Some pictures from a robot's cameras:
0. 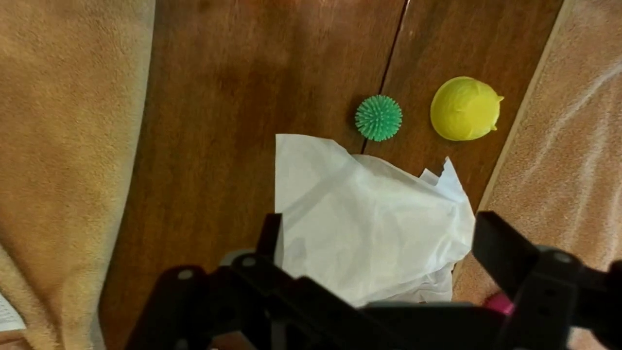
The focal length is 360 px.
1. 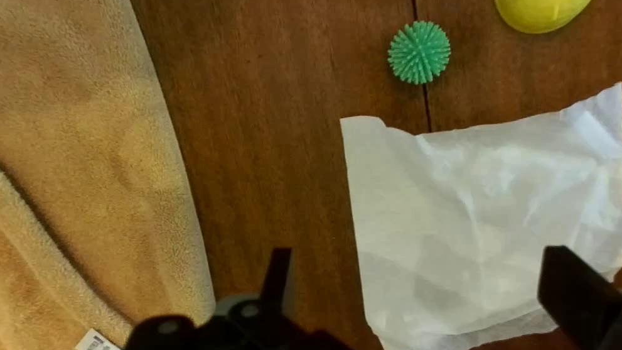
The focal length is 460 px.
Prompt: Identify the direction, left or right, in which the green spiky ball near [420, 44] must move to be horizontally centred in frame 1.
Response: left

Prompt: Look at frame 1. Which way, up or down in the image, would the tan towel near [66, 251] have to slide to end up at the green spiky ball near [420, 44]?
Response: up

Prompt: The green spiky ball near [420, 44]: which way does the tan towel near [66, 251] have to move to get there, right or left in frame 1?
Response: right

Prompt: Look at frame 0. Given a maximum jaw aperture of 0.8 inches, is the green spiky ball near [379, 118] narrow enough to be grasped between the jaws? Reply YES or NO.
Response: NO

